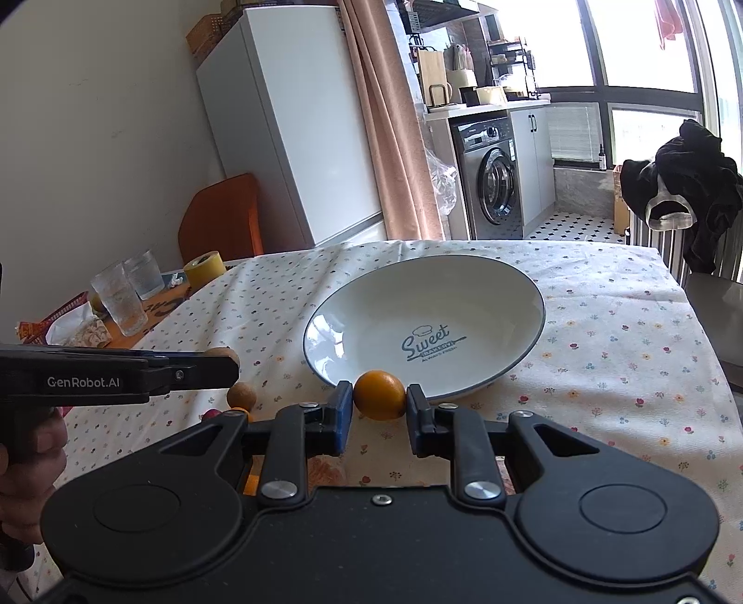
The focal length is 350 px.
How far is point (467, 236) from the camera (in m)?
1.71
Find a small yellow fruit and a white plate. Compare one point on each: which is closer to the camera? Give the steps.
Small yellow fruit: pixel (377, 390), depth ~ 13.0 cm
White plate: pixel (447, 324), depth ~ 32.4 cm
Comparison: 13.0 < 32.4
Closer to the camera: small yellow fruit
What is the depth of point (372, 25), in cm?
97.4
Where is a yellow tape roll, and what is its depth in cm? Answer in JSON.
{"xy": [207, 267], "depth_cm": 59.3}
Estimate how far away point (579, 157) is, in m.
2.22
